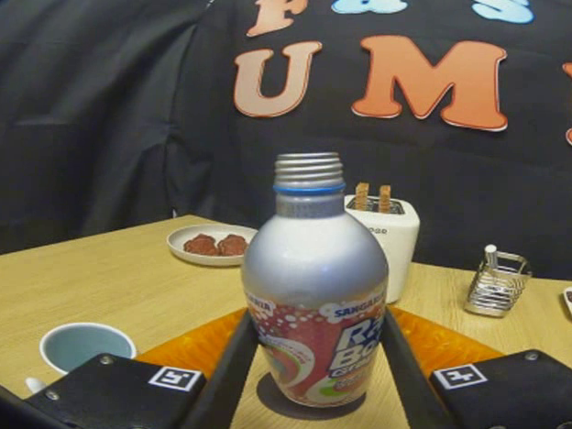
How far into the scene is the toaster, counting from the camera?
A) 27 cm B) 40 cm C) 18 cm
B)

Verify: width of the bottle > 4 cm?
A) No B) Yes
B)

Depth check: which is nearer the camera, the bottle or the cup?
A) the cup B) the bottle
B)

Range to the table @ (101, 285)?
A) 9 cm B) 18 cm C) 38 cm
C)

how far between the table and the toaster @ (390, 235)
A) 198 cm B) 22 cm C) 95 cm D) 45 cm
D)

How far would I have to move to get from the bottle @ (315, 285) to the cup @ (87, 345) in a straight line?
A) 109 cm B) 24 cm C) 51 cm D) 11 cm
B)

